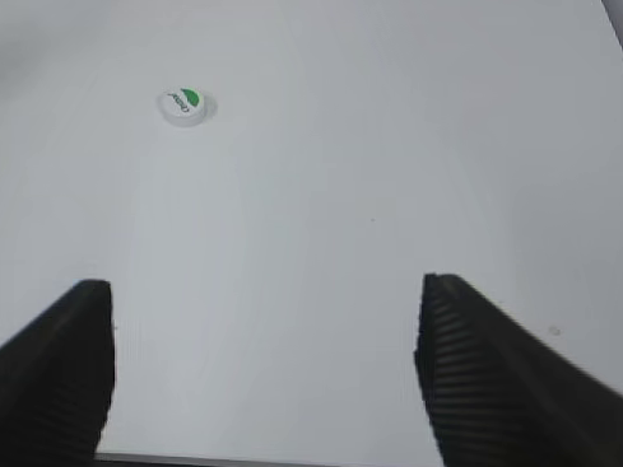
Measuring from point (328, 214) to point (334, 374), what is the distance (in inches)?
4.35

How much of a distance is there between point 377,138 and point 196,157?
134 millimetres

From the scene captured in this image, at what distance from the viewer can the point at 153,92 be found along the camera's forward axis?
1.531 feet

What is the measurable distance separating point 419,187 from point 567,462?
1.248ft

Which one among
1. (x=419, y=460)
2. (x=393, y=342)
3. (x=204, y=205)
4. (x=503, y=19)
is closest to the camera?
(x=419, y=460)

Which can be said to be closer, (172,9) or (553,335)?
(553,335)

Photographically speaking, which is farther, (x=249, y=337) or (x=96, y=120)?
(x=96, y=120)

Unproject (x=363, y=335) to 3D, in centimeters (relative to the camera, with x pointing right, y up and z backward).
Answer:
(3.1, -6.1, -38.0)

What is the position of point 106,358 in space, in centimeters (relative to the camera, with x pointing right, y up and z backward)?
(-3.7, -2.3, -11.3)

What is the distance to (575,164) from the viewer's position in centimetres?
47.0

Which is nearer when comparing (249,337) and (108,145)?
(249,337)

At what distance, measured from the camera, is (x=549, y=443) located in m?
0.075

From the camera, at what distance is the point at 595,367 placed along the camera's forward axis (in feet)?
1.267

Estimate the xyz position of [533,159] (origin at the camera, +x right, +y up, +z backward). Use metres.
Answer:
(0.162, 0.055, -0.468)

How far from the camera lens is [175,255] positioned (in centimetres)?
39.5

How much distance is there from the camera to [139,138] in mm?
441

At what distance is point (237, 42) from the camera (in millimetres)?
505

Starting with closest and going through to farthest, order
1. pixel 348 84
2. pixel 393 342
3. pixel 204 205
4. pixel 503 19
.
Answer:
pixel 393 342 → pixel 204 205 → pixel 348 84 → pixel 503 19

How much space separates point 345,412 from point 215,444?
2.86 inches

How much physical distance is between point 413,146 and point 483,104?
0.076m

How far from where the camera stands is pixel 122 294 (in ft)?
1.236

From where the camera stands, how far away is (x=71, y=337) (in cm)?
9.5

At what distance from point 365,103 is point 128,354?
0.841 feet
